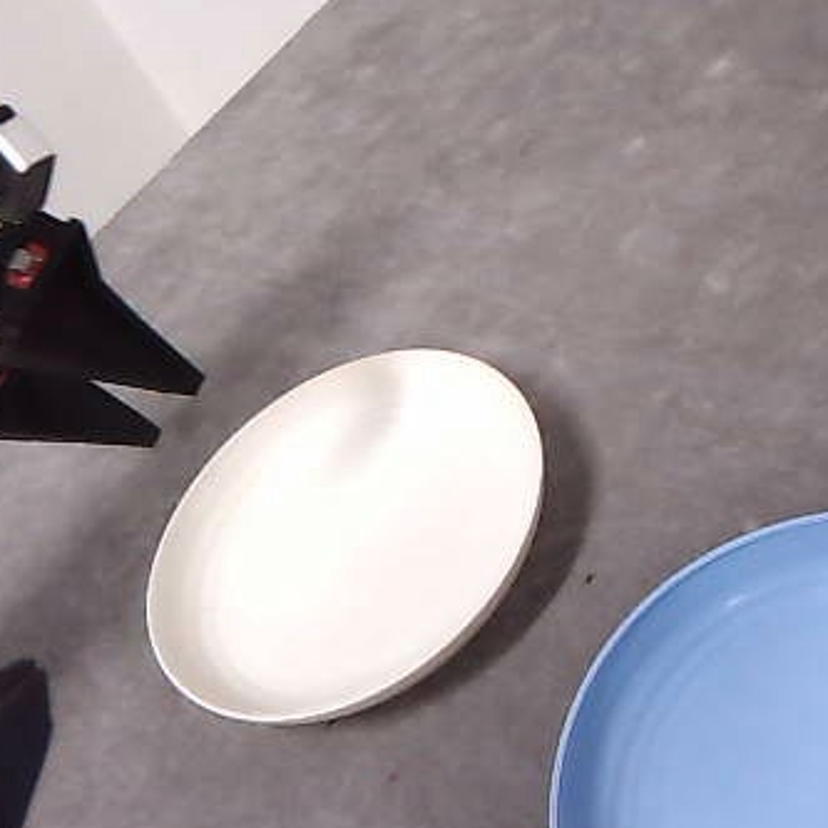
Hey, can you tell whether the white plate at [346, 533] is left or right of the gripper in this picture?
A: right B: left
B

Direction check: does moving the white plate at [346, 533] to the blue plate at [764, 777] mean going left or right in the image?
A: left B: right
B

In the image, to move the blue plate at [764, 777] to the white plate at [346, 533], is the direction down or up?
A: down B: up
B

